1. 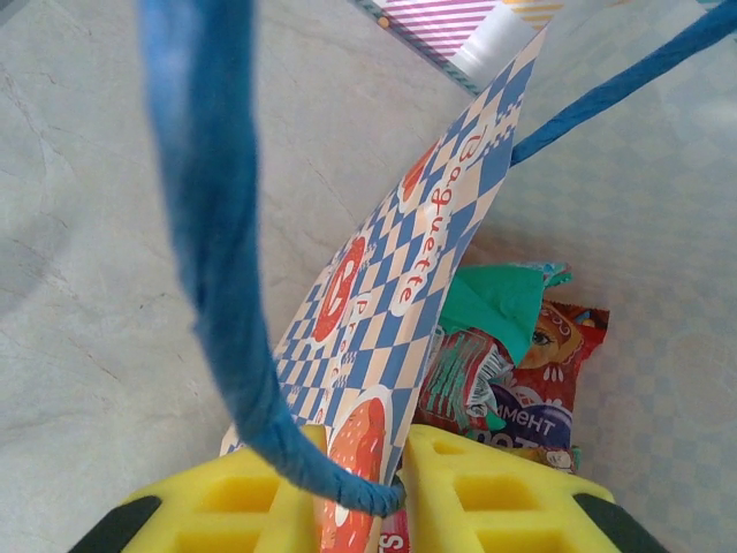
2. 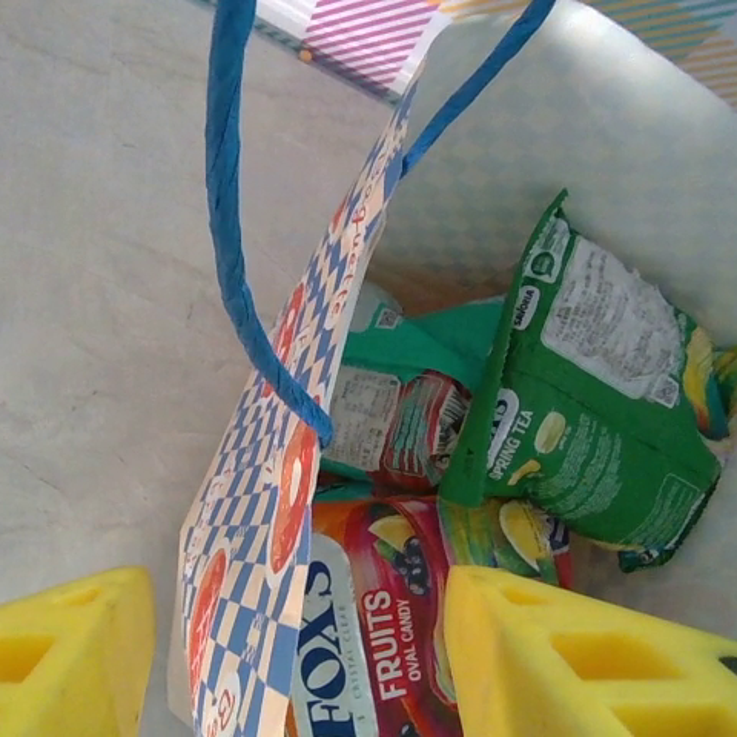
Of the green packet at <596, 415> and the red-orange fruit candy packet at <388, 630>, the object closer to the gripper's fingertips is the red-orange fruit candy packet.
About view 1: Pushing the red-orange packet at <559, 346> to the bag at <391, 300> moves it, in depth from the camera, closer
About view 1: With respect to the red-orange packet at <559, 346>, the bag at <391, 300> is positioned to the left in the frame.
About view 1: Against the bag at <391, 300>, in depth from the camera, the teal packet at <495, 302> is farther.
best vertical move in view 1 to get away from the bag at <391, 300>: down
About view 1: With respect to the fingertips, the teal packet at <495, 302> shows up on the right side of the frame.
